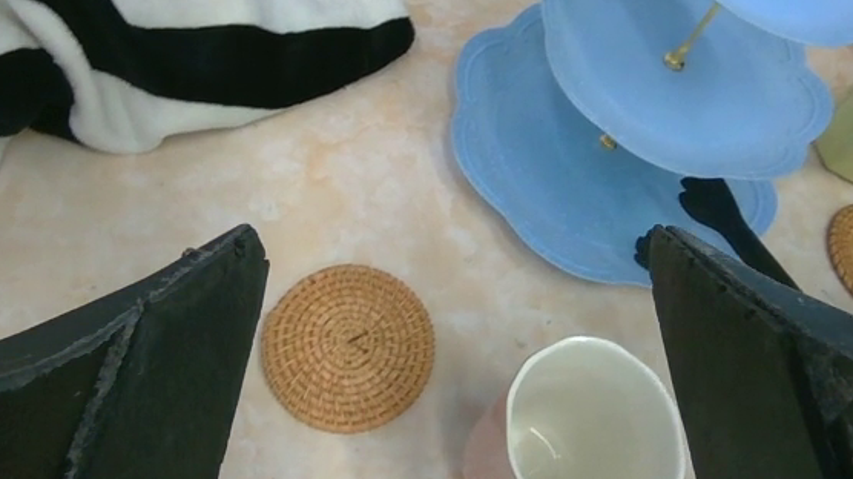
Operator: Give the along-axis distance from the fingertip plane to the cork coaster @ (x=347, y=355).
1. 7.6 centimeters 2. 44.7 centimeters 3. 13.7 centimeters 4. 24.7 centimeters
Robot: 1.
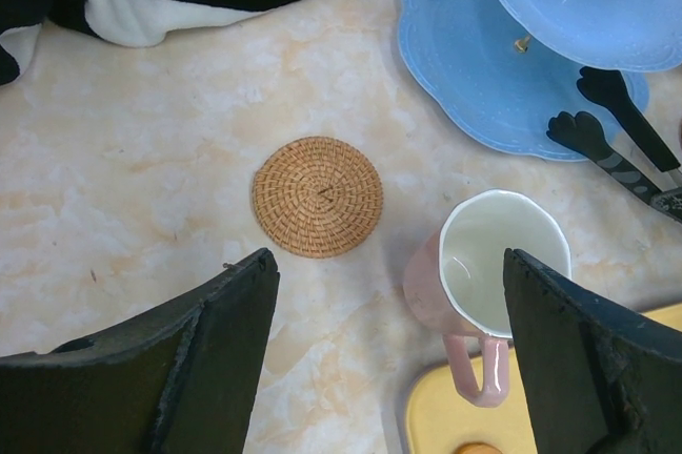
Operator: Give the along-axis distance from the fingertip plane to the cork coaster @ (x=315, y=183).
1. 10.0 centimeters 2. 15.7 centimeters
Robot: 2.
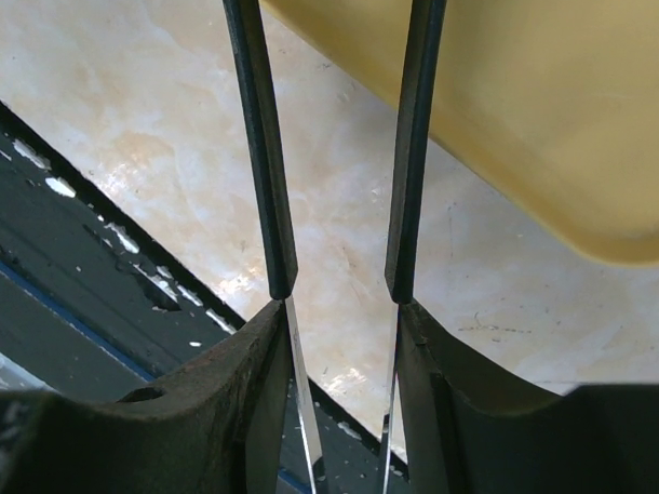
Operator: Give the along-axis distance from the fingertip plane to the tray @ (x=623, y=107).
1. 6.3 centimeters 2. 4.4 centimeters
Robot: 2.
